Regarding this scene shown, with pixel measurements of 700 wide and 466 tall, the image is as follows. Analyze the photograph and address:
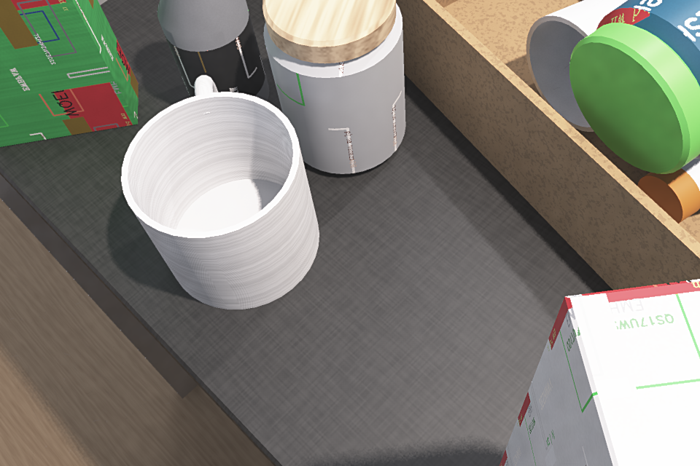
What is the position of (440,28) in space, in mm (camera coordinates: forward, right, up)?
(395, 49, 113)

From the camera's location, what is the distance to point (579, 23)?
377 mm

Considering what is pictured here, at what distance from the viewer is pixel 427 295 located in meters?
0.386

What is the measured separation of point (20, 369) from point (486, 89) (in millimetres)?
1060

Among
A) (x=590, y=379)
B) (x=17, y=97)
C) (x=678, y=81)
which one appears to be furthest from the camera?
(x=17, y=97)

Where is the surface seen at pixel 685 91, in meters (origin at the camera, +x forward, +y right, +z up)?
(0.297, 0.138, 0.059)

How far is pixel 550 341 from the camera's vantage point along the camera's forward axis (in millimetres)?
166

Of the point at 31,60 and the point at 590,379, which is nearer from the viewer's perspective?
the point at 590,379

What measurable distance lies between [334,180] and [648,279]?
18.3 centimetres

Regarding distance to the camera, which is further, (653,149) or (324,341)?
(324,341)

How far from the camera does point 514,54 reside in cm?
46.5

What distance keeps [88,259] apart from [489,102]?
244 millimetres

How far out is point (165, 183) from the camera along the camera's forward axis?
39.3cm

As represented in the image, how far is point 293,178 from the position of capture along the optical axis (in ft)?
1.108

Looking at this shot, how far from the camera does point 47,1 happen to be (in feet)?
1.236

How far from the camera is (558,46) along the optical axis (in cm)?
43.3

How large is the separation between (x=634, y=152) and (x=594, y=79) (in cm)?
4.1

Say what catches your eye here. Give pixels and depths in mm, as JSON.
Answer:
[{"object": "mug", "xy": [221, 186], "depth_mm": 430}]
